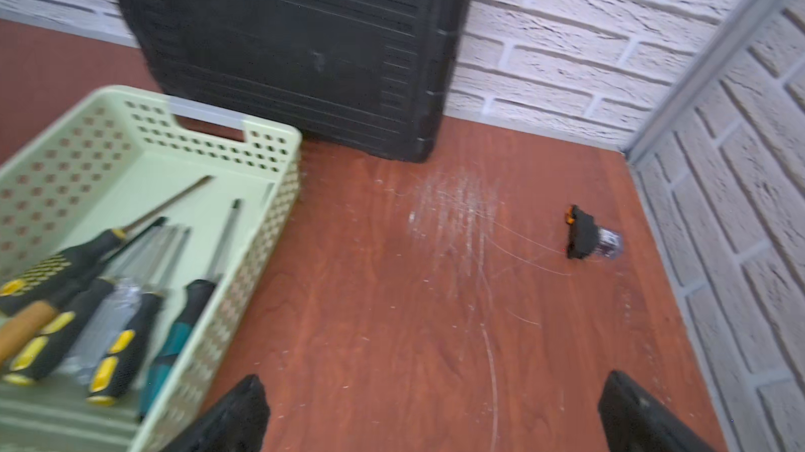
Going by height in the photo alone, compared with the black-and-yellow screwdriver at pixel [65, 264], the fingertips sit lower.
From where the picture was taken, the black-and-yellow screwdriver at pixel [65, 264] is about 30.5 cm away.
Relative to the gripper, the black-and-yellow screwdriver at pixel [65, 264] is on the left.
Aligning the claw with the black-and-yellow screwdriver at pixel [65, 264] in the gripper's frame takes 34.1 cm left and 9.5 cm down.
